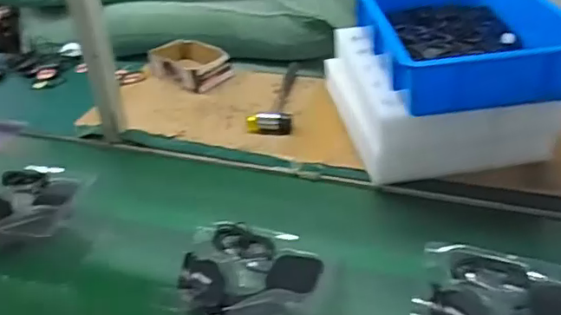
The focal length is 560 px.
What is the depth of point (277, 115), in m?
1.126
